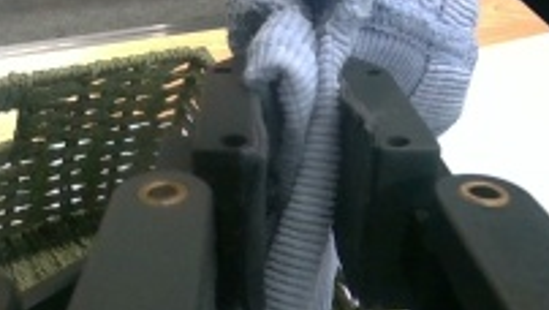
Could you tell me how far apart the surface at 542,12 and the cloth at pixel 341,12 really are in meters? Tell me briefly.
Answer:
They're about 1.561 m apart.
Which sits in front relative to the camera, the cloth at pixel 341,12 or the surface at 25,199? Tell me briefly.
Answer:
I'd say the cloth at pixel 341,12.
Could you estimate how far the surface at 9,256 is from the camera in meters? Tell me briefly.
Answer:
Looks like 0.299 m.
